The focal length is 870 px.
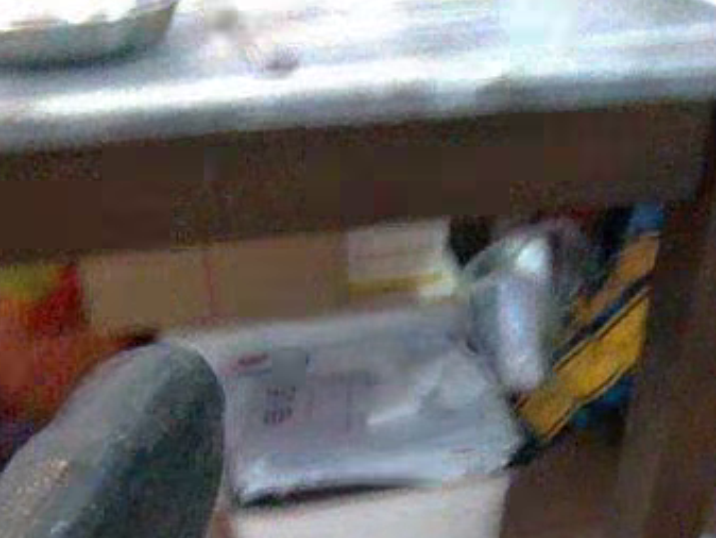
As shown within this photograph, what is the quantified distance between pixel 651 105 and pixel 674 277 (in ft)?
0.527

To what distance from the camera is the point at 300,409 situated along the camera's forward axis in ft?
3.130

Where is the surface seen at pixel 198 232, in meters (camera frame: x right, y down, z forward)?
(-0.088, -0.019, 0.498)

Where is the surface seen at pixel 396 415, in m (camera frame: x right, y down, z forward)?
(0.044, 0.163, 0.938)

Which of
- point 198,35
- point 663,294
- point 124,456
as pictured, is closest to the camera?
point 124,456

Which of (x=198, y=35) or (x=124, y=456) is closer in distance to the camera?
(x=124, y=456)

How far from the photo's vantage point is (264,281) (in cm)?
103.3

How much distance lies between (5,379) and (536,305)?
647 mm

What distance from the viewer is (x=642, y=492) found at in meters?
0.715

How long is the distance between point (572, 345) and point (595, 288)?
77 mm

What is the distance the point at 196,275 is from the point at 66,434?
36.86 inches

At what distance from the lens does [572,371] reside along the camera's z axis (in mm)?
1038

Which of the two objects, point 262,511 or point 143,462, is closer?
point 143,462

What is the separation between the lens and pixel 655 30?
0.542m

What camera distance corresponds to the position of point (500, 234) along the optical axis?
113.9 cm

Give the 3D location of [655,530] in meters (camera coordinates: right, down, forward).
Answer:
(0.265, 0.232, 0.721)

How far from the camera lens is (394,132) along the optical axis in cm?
47.9

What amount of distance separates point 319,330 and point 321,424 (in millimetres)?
147

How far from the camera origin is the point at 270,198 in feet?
1.615

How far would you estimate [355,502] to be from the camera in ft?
2.957

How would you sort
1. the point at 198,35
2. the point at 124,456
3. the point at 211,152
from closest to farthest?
1. the point at 124,456
2. the point at 211,152
3. the point at 198,35

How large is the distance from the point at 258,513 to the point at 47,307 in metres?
0.370

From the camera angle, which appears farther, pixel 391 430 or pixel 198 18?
pixel 391 430
